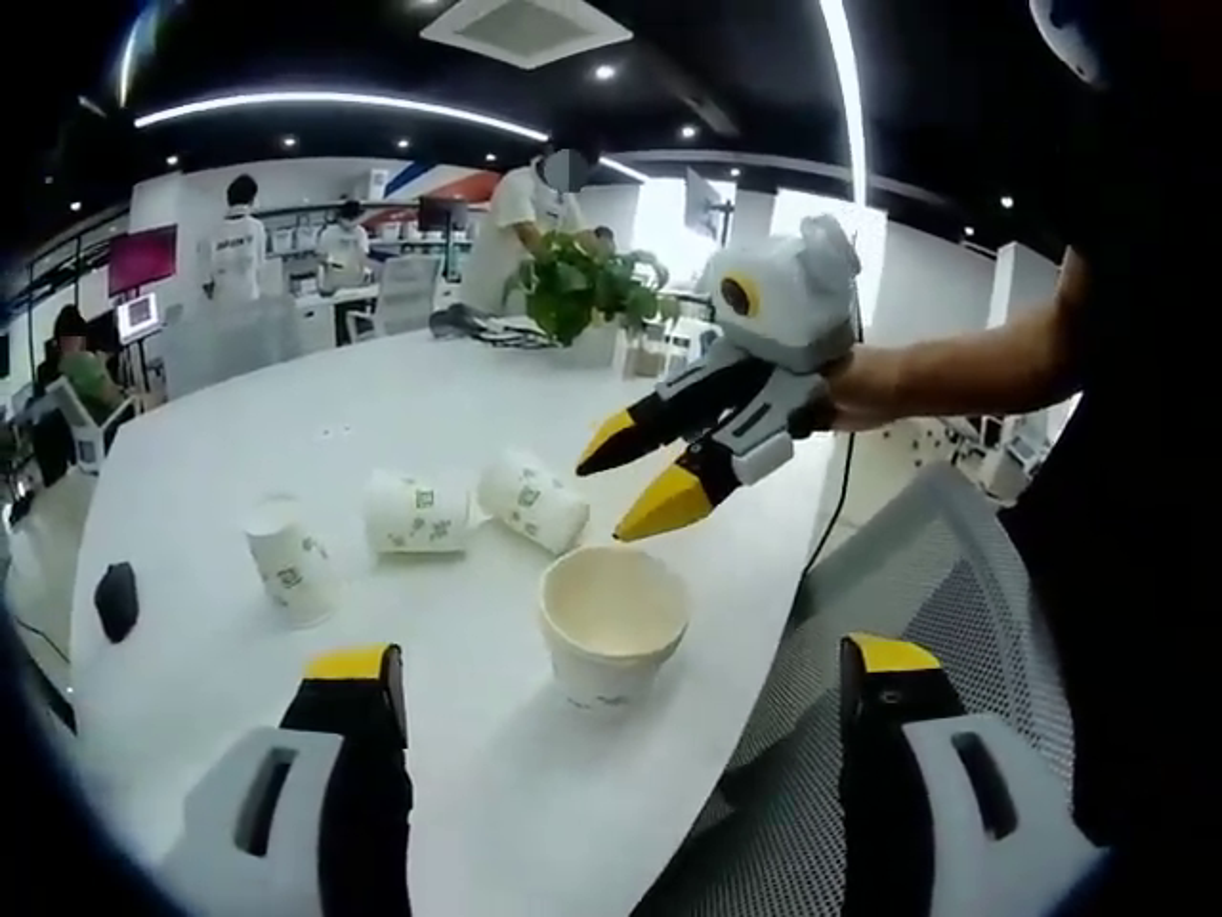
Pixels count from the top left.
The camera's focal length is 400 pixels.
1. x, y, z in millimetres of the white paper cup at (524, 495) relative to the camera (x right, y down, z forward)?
(-80, 33, 332)
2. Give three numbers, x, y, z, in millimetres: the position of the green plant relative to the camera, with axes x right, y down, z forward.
(-100, -342, 756)
